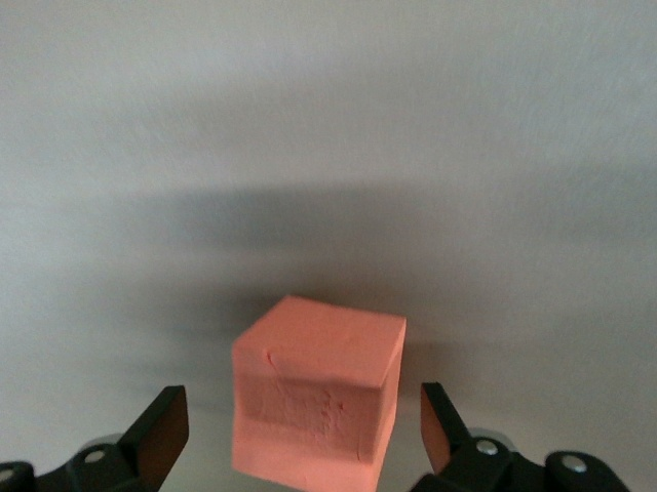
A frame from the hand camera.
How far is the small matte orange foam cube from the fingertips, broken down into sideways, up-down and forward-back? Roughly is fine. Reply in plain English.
To bring the fingertips to the small matte orange foam cube, the gripper must move 0 centimeters to the right, 2 centimeters up and 1 centimeter back.
